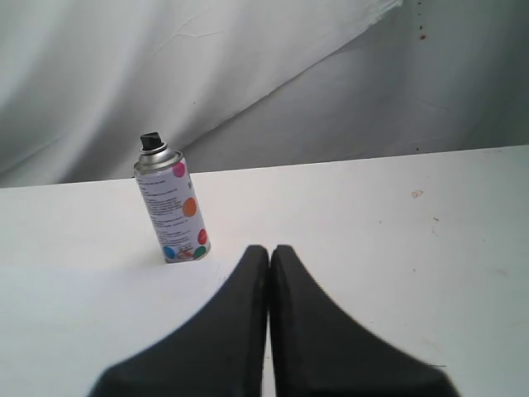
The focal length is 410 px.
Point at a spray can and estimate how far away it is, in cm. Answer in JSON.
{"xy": [162, 177], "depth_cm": 45.7}
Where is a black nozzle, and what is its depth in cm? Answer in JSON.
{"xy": [151, 141], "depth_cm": 46.2}
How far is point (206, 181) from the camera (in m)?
0.733
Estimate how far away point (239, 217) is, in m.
0.590
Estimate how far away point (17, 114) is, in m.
1.078
